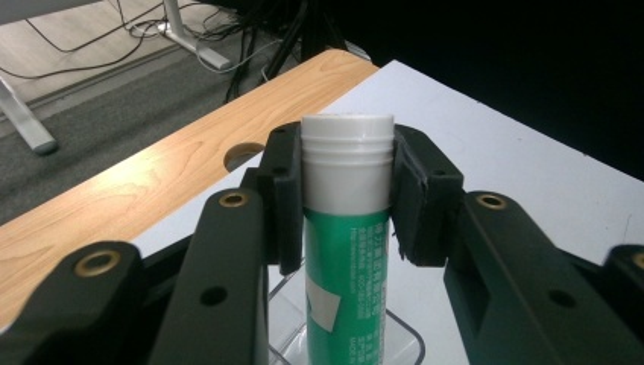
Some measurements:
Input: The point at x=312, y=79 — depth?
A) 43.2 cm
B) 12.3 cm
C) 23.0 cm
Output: A)
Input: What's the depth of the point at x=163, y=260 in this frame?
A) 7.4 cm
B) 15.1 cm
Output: A)
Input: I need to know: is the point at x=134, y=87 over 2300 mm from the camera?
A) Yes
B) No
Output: B)
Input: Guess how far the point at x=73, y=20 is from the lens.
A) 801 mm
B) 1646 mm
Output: B)
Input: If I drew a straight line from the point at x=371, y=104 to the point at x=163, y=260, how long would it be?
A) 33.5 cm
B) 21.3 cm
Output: A)
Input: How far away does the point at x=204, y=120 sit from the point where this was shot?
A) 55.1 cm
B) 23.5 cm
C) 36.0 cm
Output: C)
